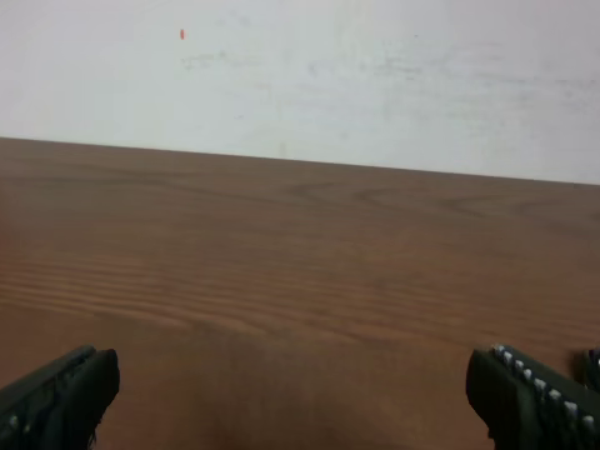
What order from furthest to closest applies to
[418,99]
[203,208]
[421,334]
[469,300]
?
[418,99] > [203,208] > [469,300] > [421,334]

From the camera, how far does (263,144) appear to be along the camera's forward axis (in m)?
0.603

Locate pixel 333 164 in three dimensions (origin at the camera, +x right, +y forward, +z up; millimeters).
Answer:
(50, 613, 91)

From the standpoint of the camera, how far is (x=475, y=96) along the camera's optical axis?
1.816 feet

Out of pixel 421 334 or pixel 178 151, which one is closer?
pixel 421 334

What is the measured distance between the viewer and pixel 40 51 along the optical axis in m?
0.553

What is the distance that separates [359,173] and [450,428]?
389mm

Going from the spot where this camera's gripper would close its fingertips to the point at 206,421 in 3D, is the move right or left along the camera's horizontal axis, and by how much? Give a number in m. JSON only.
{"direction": "left", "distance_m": 0.057}

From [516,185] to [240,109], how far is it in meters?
0.412

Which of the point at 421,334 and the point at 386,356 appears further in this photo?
the point at 421,334

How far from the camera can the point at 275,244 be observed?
1.405 feet

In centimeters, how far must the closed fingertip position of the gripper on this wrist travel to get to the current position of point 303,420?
19.0

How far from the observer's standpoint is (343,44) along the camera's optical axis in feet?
1.732

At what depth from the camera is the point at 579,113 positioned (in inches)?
21.99

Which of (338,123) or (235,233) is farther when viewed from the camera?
(338,123)

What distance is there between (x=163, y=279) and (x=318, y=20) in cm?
37.3

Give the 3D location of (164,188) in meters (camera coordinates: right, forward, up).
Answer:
(-0.173, 0.517, 0.047)

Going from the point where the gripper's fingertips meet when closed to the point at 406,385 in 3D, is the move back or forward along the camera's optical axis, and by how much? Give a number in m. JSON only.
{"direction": "forward", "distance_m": 0.194}

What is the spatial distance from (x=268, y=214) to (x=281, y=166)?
137 millimetres

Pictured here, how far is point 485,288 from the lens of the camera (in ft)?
1.266

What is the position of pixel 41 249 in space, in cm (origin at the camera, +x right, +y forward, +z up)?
(-25.5, 39.6, -2.4)

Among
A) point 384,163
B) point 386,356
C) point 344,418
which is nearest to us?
point 344,418

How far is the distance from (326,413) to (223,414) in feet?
0.223

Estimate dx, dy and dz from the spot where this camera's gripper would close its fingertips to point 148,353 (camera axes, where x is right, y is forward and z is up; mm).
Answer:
(-111, 203, -61)

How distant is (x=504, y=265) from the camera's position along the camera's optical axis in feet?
1.376

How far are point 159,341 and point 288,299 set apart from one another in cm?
11.1

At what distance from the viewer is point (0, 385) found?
26.8 centimetres
